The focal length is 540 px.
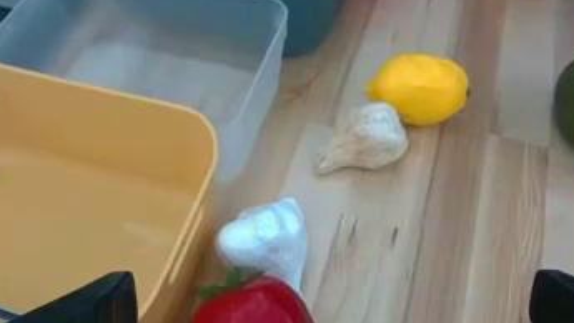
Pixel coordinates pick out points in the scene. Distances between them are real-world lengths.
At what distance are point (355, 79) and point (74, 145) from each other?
21.7cm

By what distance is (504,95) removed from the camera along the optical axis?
42.3 centimetres

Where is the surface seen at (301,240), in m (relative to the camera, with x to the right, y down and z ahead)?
(0.009, 0.046, 0.307)

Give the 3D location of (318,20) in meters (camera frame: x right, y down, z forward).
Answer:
(0.024, -0.107, 0.423)

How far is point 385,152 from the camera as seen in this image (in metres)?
0.36

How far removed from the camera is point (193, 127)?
0.31 metres

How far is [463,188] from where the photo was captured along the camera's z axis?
37.2cm

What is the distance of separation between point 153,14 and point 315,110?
0.15 meters

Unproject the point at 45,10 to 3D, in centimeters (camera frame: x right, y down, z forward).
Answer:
(-18.2, -11.3, 41.3)

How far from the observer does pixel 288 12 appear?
1.313 feet

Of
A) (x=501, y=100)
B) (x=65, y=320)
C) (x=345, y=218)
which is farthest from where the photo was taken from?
(x=501, y=100)

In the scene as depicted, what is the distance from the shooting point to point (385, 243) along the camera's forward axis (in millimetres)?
347

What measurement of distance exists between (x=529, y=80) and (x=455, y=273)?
188 mm

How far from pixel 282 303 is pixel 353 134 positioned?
0.468 feet

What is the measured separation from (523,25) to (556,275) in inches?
16.72

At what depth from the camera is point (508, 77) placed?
1.429 feet

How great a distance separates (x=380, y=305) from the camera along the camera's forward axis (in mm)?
321

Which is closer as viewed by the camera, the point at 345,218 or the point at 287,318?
the point at 287,318

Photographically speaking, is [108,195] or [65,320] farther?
[108,195]

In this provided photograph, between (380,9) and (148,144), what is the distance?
10.06 inches

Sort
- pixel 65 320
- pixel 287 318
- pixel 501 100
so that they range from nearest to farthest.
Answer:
pixel 65 320, pixel 287 318, pixel 501 100

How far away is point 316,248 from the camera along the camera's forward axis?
34.4 cm

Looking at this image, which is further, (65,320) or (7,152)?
(7,152)
